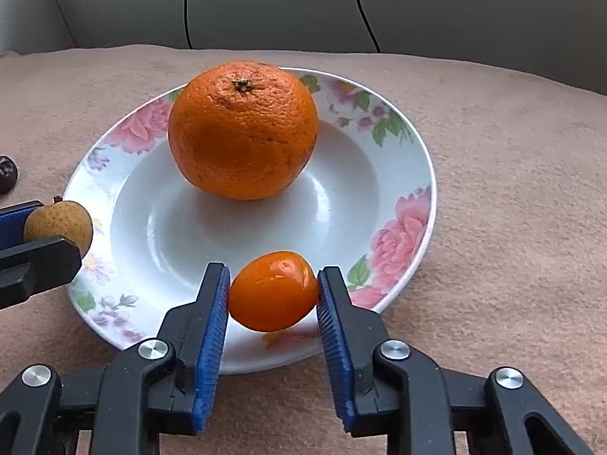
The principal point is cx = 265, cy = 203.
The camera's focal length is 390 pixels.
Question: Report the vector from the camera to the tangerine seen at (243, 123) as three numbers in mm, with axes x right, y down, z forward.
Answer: [-10, -23, 159]

